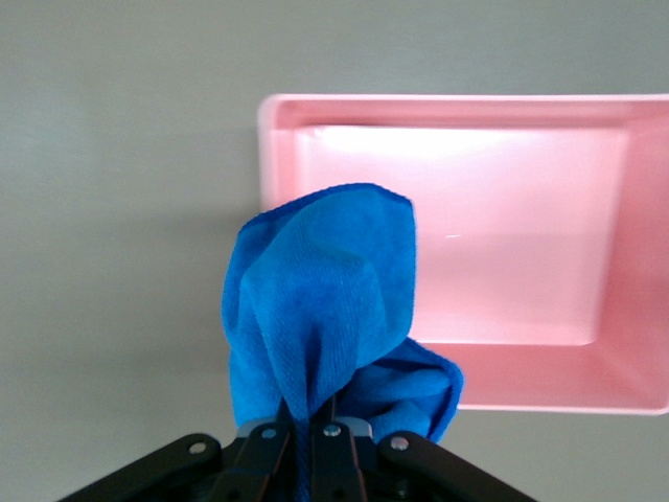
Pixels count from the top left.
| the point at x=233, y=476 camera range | 0.091 m |
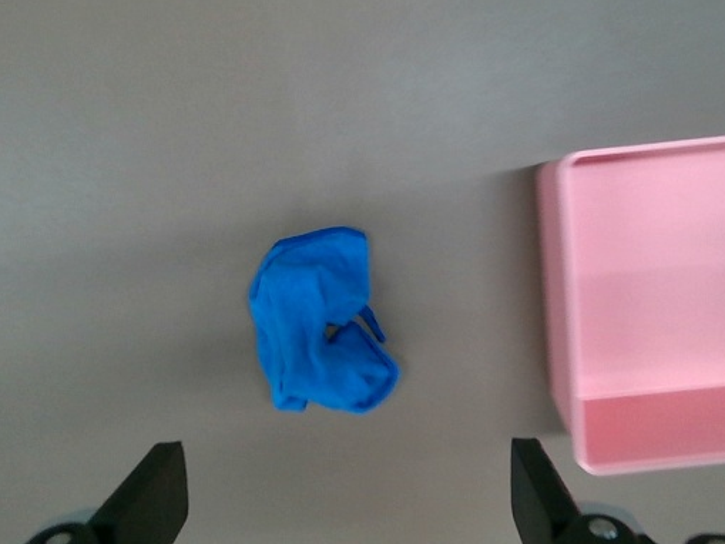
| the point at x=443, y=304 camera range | 0.489 m |
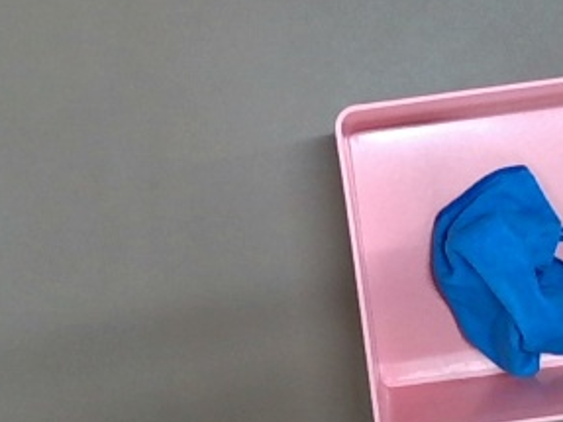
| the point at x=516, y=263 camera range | 0.563 m |
